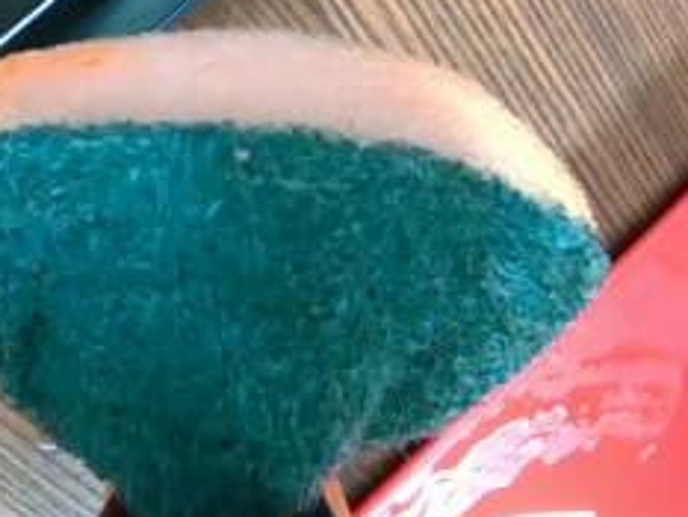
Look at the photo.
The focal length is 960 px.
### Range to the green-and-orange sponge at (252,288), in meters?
0.071m

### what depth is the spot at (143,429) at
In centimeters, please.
7.4cm

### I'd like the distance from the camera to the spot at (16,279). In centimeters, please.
7.0cm

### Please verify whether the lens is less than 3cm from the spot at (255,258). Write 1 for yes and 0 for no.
0

